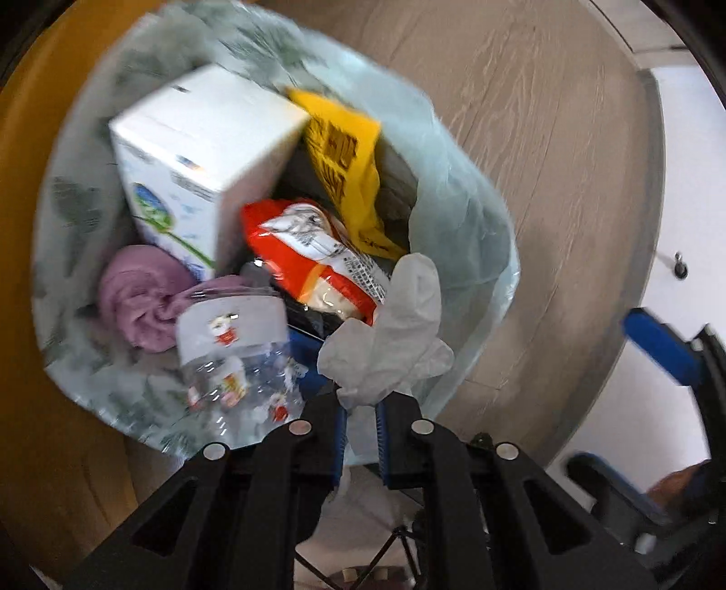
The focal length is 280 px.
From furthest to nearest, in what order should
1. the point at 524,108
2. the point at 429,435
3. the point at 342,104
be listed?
the point at 524,108 → the point at 342,104 → the point at 429,435

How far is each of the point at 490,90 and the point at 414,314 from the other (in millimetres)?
455

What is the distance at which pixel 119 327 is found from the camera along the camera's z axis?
139 millimetres

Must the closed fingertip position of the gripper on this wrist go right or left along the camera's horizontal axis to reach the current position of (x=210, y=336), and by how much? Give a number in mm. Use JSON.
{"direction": "left", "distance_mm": 86}

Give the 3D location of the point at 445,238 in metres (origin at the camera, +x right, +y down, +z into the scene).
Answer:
(0.062, -0.048, 0.194)

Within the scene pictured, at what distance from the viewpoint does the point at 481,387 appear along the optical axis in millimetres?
507

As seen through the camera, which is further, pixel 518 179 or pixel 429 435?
pixel 518 179

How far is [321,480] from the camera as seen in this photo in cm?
6.4

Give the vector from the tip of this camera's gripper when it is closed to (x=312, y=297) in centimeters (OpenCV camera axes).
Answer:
(-2.7, -3.9, 3.1)

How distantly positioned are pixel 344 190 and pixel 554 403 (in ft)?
2.515

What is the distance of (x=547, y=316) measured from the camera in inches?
19.08

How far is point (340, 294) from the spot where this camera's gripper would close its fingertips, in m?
0.054

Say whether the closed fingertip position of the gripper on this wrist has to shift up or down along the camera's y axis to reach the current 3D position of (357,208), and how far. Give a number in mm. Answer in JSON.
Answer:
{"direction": "up", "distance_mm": 96}

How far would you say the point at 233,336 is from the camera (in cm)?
14.8

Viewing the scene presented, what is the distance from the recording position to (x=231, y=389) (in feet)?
0.465

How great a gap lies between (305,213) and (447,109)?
328 mm

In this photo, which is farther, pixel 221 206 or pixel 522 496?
pixel 221 206

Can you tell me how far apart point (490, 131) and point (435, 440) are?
455 mm

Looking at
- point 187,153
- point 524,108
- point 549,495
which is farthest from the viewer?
point 524,108

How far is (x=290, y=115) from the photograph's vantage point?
0.400ft

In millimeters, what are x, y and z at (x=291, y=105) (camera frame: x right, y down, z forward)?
(-38, -111, 123)

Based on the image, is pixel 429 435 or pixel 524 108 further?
pixel 524 108

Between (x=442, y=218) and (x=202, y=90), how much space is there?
0.170m

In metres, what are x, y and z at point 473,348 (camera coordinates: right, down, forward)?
(0.085, 0.033, 0.197)

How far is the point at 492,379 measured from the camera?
506 millimetres

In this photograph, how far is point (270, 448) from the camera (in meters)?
0.066

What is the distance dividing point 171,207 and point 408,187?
0.476 ft
